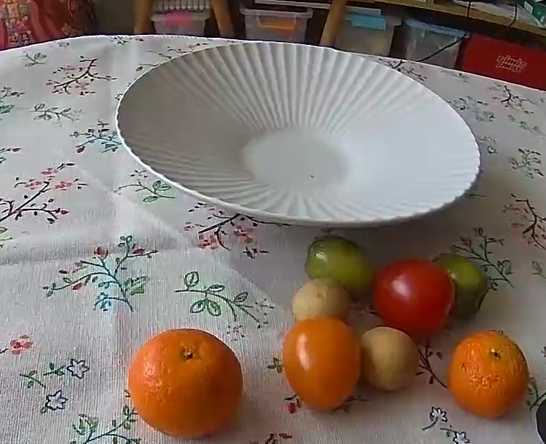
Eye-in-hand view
* **the point at (492, 0) behind the point at (246, 360) (depth):** 98 centimeters.
* **the point at (409, 70) behind the point at (299, 416) (depth):** 29 centimeters.
* **the point at (338, 27) behind the point at (165, 221) (depth):** 98 centimeters.
* **the point at (521, 18) camera depth:** 118 centimeters.
* **spatial distance the point at (409, 70) to the point at (246, 360):** 37 centimeters.
* **the point at (299, 416) to the point at (521, 18) straight line:** 132 centimeters.
